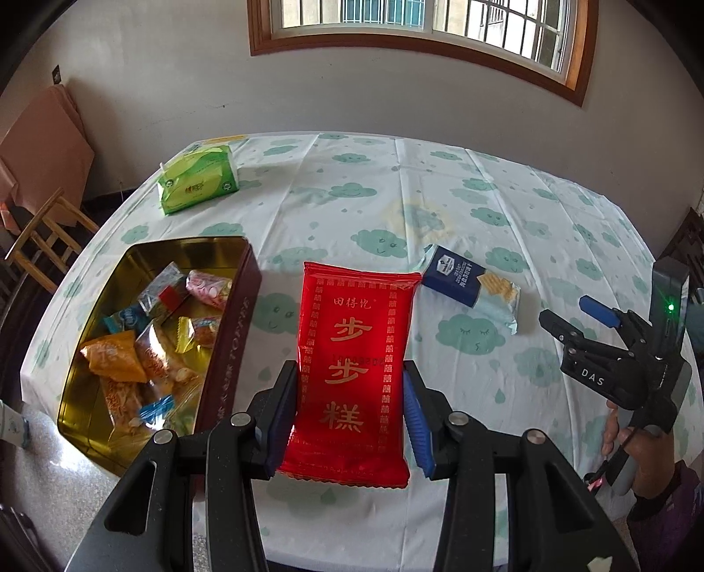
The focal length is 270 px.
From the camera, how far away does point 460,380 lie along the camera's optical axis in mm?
216

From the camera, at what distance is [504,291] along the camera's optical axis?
25.5cm

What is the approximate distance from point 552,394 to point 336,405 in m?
0.233

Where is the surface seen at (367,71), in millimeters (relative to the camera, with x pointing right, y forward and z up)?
(70, 843, 958)

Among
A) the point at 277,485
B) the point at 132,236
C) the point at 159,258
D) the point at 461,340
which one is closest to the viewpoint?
the point at 277,485

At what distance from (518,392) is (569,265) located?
240 millimetres

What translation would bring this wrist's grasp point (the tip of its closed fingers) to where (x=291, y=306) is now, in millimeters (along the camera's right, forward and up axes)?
(-57, 129, 28)

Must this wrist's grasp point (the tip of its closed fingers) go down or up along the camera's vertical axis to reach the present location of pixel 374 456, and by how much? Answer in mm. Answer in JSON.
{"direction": "down", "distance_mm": 30}

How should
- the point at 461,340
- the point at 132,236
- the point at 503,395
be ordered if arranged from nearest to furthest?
1. the point at 503,395
2. the point at 461,340
3. the point at 132,236

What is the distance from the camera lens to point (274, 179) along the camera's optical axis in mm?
405

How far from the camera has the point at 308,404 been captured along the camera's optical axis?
0.337 feet

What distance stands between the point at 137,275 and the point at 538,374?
1.526ft

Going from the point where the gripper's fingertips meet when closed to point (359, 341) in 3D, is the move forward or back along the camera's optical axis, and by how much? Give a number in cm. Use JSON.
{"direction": "back", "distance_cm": 1.9}

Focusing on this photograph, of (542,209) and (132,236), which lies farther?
(542,209)

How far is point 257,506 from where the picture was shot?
152 mm

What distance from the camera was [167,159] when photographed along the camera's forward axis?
1246mm

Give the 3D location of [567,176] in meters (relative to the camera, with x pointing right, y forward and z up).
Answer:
(1.153, 0.979, 0.651)

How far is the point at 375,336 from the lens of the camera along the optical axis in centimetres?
11.2

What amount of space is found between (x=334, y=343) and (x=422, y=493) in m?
0.149

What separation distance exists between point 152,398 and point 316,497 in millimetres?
162

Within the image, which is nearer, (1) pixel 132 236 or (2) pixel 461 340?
(2) pixel 461 340

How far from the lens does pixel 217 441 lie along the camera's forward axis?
0.200ft

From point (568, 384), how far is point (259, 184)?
502 mm

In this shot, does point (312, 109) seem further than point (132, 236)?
Yes

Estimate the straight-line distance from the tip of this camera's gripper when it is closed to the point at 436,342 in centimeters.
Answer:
13.4

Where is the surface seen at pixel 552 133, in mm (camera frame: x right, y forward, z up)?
(968, 840, 798)

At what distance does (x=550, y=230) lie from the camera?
1.158 ft
